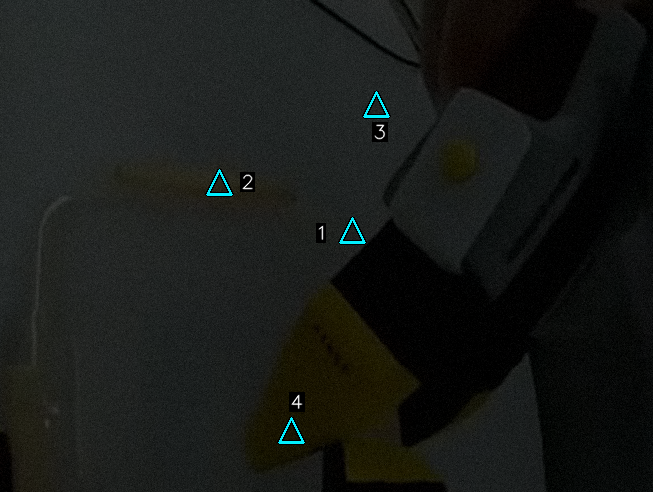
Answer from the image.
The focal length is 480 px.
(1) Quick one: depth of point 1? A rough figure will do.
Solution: ~289 millimeters
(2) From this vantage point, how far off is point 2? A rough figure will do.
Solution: ~240 millimeters
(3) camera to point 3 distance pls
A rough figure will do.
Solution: ~371 millimeters
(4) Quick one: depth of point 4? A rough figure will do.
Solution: ~118 millimeters
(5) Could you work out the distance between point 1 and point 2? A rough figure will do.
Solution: ~89 millimeters
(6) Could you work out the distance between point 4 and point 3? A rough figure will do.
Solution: ~303 millimeters
